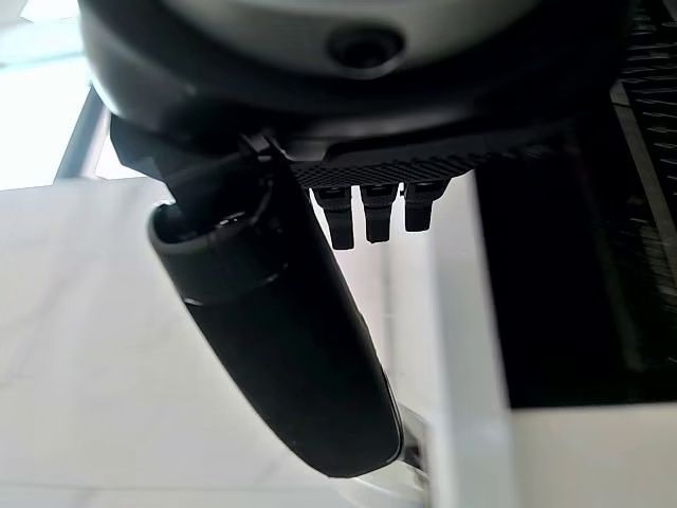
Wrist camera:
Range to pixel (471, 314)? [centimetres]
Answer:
22.6
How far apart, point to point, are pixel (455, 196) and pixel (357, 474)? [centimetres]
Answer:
21.9
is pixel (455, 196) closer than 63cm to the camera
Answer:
Yes
